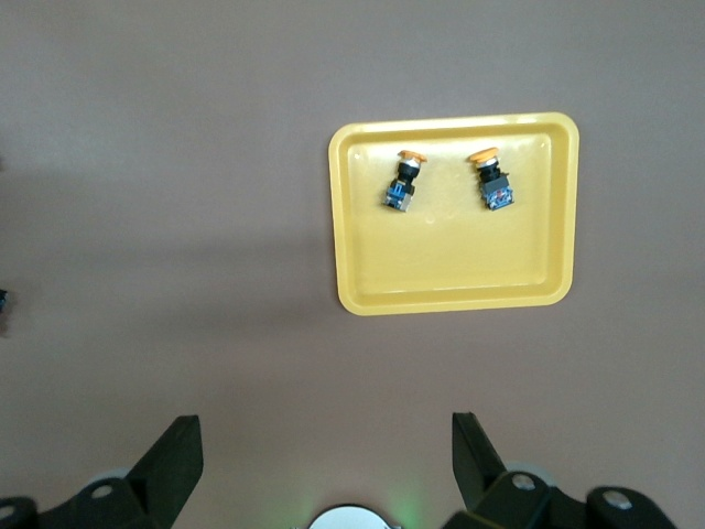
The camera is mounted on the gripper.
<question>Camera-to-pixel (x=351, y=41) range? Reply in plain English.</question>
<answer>From the viewpoint of this photo, pixel (x=351, y=41) is 55.6 cm away.</answer>
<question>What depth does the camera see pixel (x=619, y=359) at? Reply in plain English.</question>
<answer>The camera is separated from pixel (x=619, y=359) by 65.1 cm.</answer>
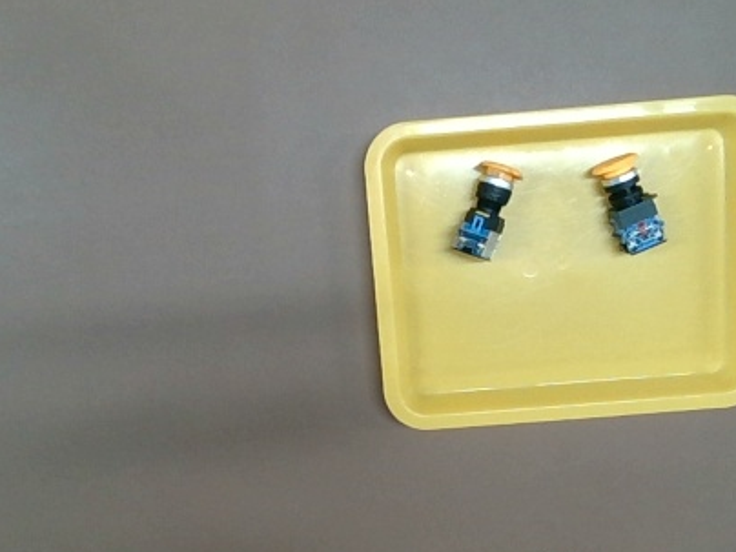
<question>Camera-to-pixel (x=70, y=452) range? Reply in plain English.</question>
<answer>From the viewpoint of this photo, pixel (x=70, y=452) is 65.3 cm away.</answer>
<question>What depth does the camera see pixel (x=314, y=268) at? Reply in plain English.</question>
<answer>The camera is separated from pixel (x=314, y=268) by 62.5 cm.</answer>
